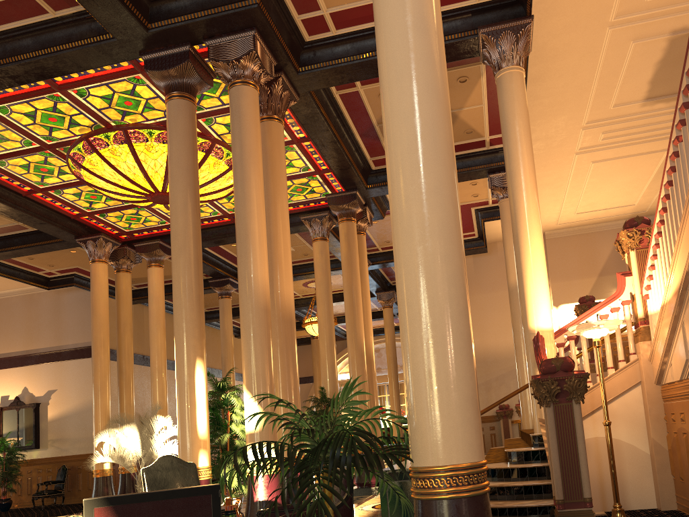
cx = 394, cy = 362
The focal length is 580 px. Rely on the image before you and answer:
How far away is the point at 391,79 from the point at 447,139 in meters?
0.41

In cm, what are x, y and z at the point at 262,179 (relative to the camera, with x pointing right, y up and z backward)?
(-155, 217, -693)

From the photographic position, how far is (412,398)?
2718 mm

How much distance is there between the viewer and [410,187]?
2773 mm

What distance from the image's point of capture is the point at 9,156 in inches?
375

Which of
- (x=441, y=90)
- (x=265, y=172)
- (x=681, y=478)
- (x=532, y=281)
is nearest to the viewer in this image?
(x=441, y=90)

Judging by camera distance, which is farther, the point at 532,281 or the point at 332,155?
the point at 332,155

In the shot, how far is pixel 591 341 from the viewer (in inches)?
424

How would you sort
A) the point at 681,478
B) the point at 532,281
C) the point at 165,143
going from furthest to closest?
the point at 165,143, the point at 532,281, the point at 681,478

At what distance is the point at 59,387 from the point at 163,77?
12286mm

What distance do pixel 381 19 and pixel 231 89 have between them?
184 inches

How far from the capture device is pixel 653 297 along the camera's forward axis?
6.23 metres

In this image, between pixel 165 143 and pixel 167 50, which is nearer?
pixel 167 50

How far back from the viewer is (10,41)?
696cm

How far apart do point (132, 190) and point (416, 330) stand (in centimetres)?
910

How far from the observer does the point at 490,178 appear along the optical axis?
11312mm

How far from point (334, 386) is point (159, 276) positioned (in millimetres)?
4923

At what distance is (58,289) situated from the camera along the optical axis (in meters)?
16.9

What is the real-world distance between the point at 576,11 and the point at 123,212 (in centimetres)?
931

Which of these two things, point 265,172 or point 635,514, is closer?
point 635,514

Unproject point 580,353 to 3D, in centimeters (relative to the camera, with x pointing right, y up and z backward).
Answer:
(283, 13, -872)

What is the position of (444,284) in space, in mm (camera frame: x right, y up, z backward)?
(244, 362, -2707)

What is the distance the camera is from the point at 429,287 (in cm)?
270
